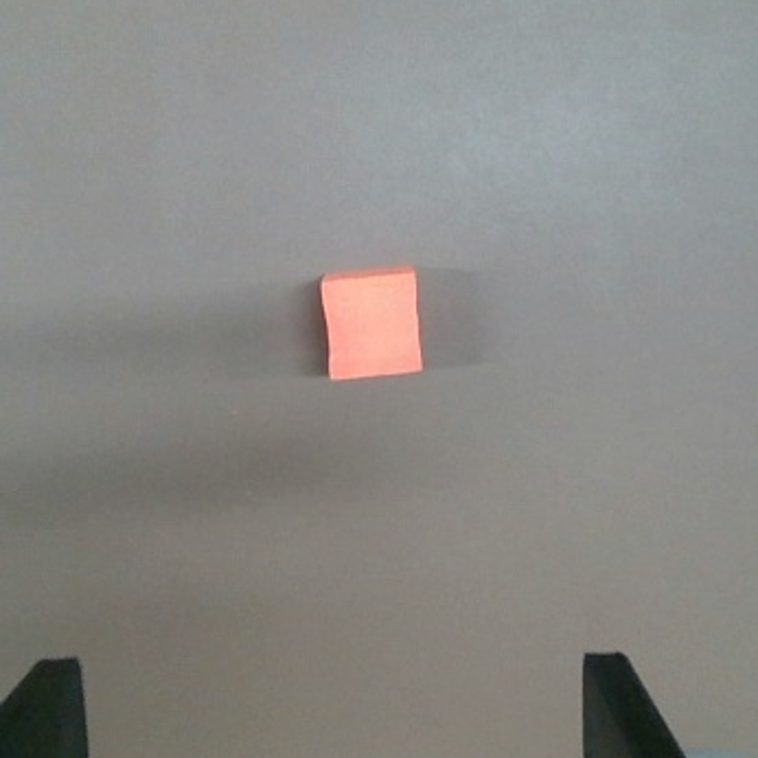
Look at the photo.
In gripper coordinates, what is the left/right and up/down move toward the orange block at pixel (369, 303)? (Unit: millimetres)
right by 1, up by 52
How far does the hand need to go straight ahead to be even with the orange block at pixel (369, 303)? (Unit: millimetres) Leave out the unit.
374
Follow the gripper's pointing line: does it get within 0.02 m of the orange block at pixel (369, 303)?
No.
